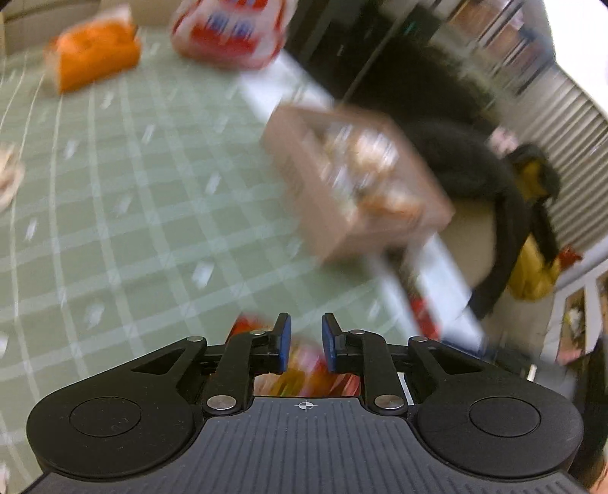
- the red pouch located at (304, 365) depth estimate: 21 cm
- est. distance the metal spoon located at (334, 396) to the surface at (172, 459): not visible
- the box located at (342, 228) depth from viewpoint: 26 cm
- lens-to-surface at (128, 353) distance: 17 cm
